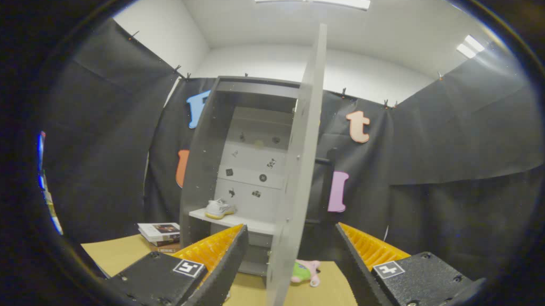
Tell me which of the shoe cabinet at (x=242, y=168) and the surface at (x=183, y=145) sits nearer to the lens.
A. the shoe cabinet at (x=242, y=168)
B. the surface at (x=183, y=145)

A. the shoe cabinet at (x=242, y=168)

What distance is the surface at (x=182, y=156) from the camera at?
A. 109 cm
B. 180 cm

A. 109 cm

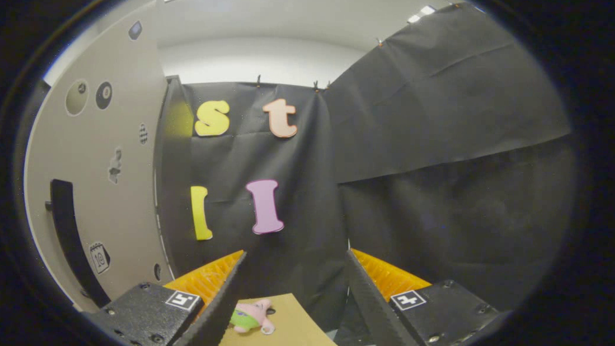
Tell me which of the surface at (x=210, y=125) and the surface at (x=398, y=217) sits nearer to the lens.
A. the surface at (x=210, y=125)
B. the surface at (x=398, y=217)

B. the surface at (x=398, y=217)

What distance is the surface at (x=375, y=101) from the camera at?
A. 9 cm
B. 19 cm
C. 80 cm
D. 39 cm

C. 80 cm

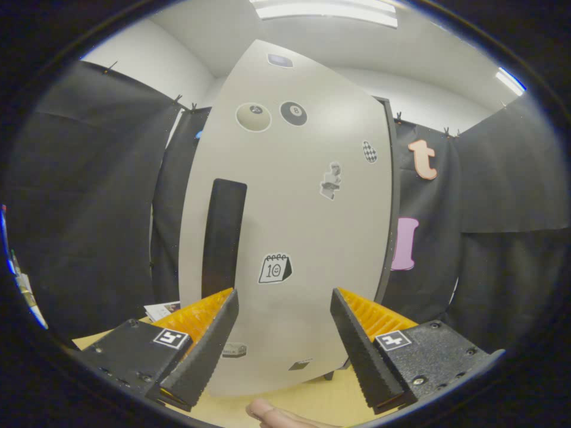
Tell me which of the surface at (x=175, y=104) and the surface at (x=187, y=341) sits nearer to the lens.
A. the surface at (x=175, y=104)
B. the surface at (x=187, y=341)

B. the surface at (x=187, y=341)

What distance is the surface at (x=368, y=108) from the camera at?
A. 35 cm
B. 17 cm

A. 35 cm

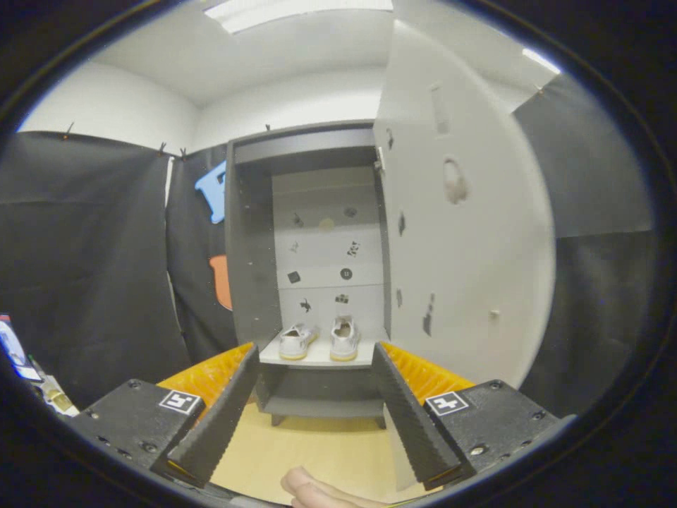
Tell me which of the surface at (x=141, y=355) and the shelf at (x=318, y=358) sits nearer to the lens.
A. the surface at (x=141, y=355)
B. the shelf at (x=318, y=358)

B. the shelf at (x=318, y=358)

What distance is the cabinet at (x=246, y=261) from the camera at?
A. 86 cm
B. 55 cm

B. 55 cm

